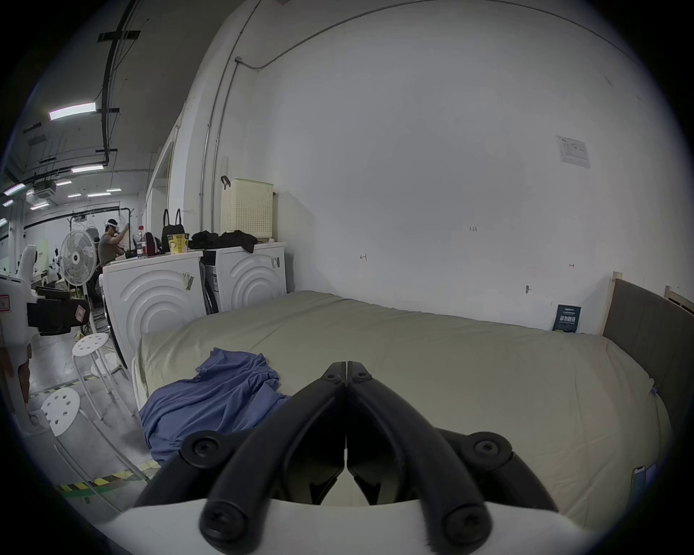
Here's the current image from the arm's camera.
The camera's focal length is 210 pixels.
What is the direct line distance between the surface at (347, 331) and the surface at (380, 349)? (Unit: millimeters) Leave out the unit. 183
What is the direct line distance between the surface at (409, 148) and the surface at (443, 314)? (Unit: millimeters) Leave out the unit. 980
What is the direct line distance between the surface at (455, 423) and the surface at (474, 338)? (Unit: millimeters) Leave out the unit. 470
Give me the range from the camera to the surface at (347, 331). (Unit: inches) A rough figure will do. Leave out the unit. 32
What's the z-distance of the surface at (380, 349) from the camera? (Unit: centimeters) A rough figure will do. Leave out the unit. 69
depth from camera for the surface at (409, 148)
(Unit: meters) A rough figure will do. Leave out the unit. 1.01
